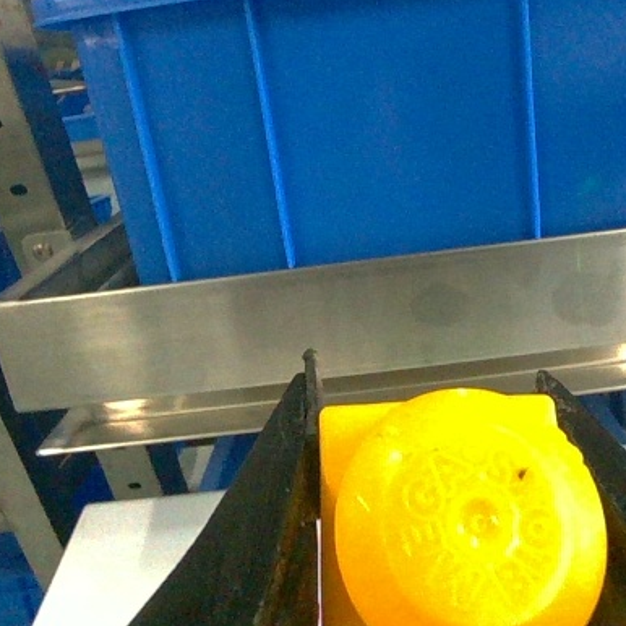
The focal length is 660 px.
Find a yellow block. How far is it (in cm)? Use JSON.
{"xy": [464, 521], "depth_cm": 6.4}
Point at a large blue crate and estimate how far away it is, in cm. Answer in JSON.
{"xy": [474, 85], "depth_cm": 32.6}
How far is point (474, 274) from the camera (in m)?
0.352
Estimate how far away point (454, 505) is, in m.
0.065
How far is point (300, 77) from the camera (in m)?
0.325
